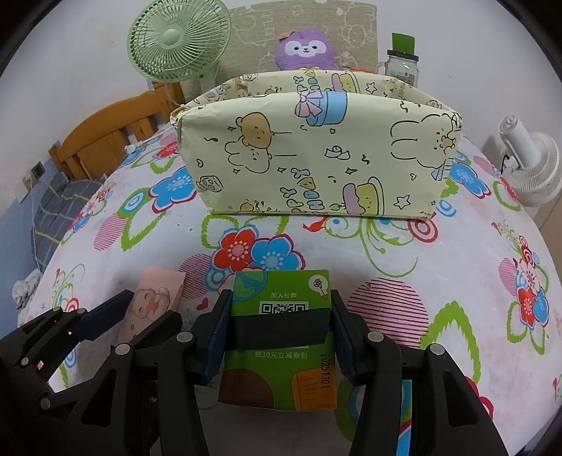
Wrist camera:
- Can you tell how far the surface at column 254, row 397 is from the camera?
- 2.9 in or so.
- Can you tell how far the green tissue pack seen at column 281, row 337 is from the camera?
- 3.5 in or so.
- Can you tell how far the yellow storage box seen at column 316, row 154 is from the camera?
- 4.8 in or so.
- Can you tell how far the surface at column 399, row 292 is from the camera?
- 4.9 in or so.
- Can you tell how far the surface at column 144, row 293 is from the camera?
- 5.3 in or so.
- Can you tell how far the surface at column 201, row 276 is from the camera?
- 5.9 in or so.
